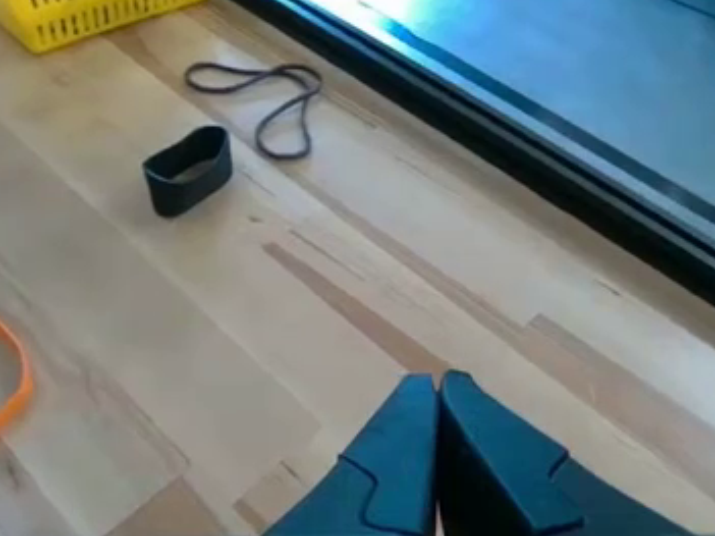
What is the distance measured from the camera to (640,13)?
2454mm

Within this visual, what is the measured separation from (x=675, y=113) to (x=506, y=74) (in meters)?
0.535

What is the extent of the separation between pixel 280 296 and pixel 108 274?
0.077 m

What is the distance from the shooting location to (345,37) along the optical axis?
422mm

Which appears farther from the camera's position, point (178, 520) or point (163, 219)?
point (163, 219)

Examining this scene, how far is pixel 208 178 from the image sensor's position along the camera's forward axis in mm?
331

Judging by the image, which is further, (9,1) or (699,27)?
(699,27)

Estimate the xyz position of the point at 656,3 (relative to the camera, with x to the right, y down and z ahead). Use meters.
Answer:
(1.151, -1.017, 2.520)

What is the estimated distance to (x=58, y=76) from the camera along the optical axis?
39.6 centimetres

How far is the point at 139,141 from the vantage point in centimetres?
36.3

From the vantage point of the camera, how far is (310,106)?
398mm

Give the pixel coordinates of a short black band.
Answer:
(188, 170)

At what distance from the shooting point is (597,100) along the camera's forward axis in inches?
79.76

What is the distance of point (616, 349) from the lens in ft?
0.976

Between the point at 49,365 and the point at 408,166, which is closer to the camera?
the point at 49,365

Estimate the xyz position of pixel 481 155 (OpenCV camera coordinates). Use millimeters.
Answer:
(72, -64, 381)

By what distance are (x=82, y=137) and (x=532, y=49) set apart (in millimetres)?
2083

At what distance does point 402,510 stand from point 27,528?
0.688 ft
